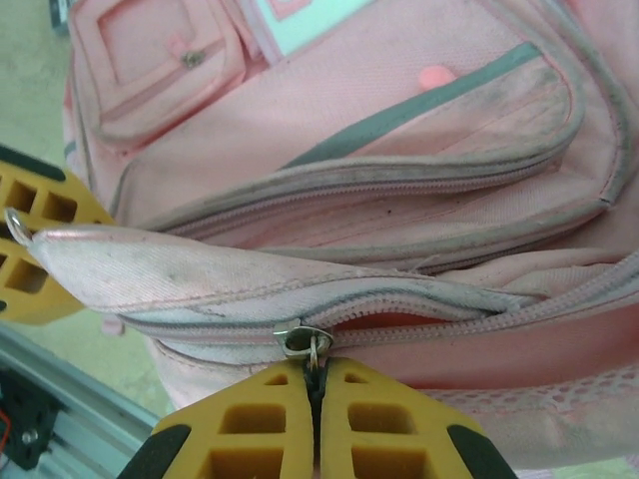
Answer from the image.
Guess how far point column 26, row 185 is from the lens. [cm]
=> 13.1
From the camera, how far is point column 509, row 44 in cm?
=> 19.0
Give the depth of point column 24, row 290 relative to the camera. [cm]
=> 13.5
